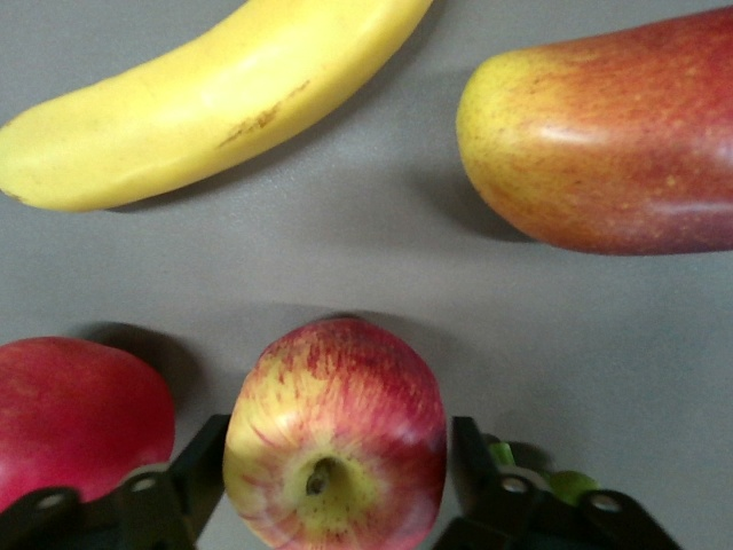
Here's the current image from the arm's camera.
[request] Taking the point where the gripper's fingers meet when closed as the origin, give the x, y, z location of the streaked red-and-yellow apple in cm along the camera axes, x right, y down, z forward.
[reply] [0.1, -2.1, -4.6]
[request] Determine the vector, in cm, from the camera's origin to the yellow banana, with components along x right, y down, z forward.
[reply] [-4.4, -5.2, 12.7]
